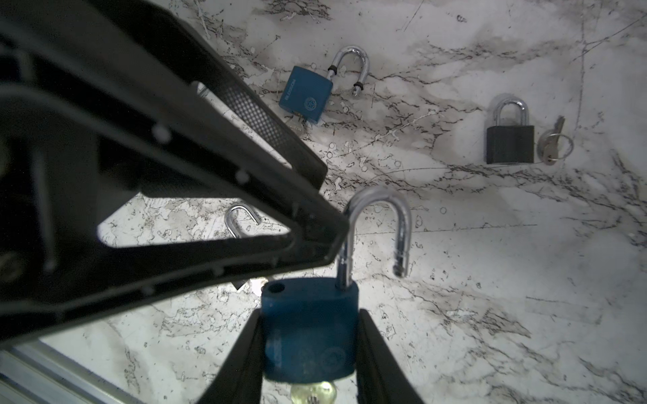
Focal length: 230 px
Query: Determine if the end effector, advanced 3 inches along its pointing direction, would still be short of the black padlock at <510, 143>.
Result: Yep
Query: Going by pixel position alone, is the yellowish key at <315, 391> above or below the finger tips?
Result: Below
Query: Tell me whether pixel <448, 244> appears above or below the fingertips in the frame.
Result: Above
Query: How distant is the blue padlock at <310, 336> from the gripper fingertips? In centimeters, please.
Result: 1.6 centimeters
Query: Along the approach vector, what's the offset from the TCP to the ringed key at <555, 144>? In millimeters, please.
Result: 116 millimeters
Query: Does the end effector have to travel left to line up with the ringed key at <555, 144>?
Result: Nope
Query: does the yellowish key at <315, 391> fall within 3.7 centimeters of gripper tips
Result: Yep
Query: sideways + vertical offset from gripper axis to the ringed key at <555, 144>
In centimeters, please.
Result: Right 19.8 centimeters and up 3.8 centimeters
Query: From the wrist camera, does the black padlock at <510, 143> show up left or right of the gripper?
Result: Right
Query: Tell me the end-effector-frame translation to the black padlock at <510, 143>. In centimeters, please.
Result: Right 15.8 centimeters, up 4.0 centimeters and forward 11.3 centimeters
